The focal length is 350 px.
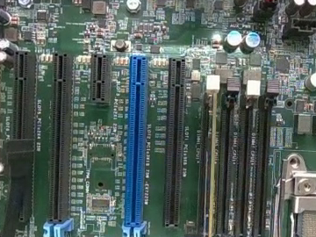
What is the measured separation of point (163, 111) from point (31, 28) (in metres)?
0.085

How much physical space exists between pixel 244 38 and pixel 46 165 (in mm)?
129

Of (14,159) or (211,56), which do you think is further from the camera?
(211,56)

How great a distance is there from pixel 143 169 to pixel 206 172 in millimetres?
35

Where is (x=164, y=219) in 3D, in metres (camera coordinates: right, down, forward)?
(0.004, 0.054, 0.181)

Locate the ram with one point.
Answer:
(212,180)

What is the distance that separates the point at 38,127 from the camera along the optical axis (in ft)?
0.640

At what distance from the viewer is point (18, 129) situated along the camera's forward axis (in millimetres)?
188

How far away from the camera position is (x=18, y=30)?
19.7 centimetres

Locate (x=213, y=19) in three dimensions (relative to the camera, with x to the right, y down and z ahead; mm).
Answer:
(31, -54, 192)

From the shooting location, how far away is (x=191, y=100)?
190 millimetres

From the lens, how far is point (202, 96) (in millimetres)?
190

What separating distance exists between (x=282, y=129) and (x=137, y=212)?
0.091 m

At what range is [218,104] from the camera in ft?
0.614

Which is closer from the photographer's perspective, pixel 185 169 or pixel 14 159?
pixel 14 159

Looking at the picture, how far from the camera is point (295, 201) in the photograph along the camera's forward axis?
0.180 m

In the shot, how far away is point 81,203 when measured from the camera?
0.193m
